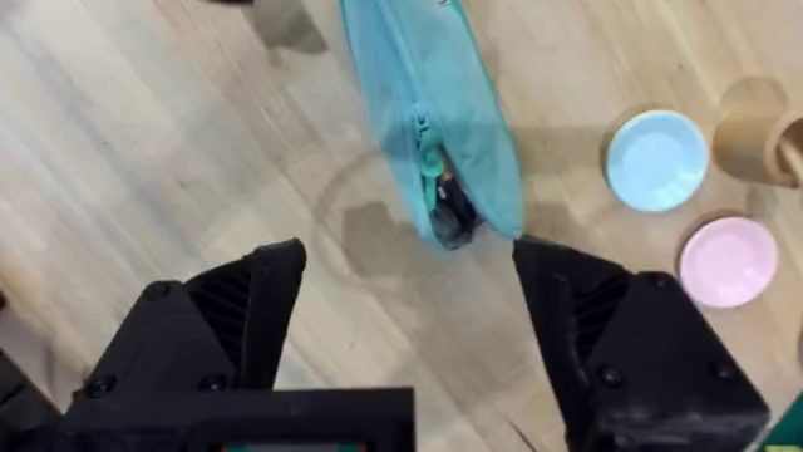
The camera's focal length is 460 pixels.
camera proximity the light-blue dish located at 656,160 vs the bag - the bag
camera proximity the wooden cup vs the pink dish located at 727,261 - the wooden cup
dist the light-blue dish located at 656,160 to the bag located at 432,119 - 8.0 inches
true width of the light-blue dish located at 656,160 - 3.2 inches
